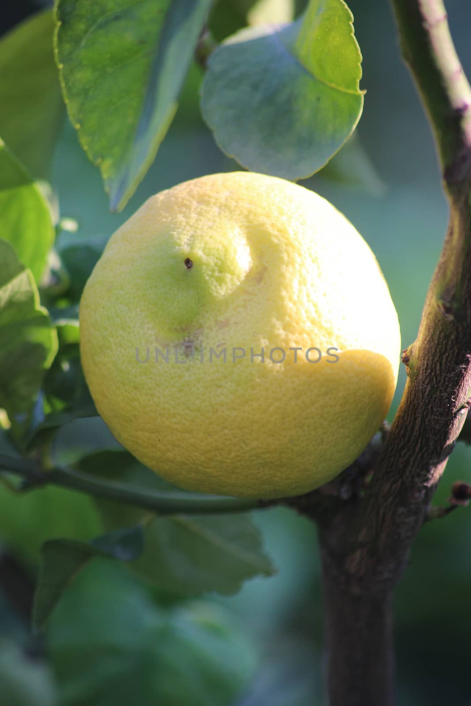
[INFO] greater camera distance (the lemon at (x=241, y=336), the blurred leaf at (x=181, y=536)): blurred leaf
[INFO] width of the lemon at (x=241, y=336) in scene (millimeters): 66
